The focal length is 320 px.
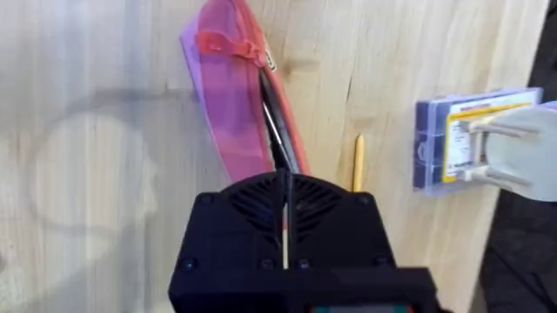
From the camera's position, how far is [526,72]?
488 mm

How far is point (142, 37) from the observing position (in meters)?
0.305

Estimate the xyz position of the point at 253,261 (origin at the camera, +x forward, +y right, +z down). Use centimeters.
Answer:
(13.3, -1.2, 4.6)

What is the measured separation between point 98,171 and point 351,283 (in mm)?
296

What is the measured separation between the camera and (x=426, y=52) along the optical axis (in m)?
0.418

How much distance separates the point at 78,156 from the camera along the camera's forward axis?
0.310 meters

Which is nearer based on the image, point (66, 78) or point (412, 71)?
point (66, 78)

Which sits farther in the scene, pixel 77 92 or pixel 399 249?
pixel 399 249

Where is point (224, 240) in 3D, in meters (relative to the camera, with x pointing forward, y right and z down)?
(0.142, -0.026, 0.040)

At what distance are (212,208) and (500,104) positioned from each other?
0.442m

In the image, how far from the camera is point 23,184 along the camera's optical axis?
0.986 feet

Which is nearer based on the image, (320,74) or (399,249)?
(320,74)

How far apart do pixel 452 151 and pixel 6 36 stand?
1.626 ft

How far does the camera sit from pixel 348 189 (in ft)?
1.398

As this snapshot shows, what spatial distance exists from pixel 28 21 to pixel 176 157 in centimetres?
17.3

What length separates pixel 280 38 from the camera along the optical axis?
1.147ft

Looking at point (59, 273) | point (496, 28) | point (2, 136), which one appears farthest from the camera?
point (496, 28)

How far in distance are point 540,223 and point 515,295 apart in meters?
0.542

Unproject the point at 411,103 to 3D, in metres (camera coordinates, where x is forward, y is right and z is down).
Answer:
(0.428, 0.173, -0.066)

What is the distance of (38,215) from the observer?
1.019ft

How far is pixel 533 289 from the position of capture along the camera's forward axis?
78.56 inches

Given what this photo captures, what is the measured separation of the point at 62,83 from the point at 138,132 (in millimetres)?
78

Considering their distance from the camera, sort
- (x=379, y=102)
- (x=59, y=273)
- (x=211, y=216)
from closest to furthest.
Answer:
(x=211, y=216), (x=59, y=273), (x=379, y=102)
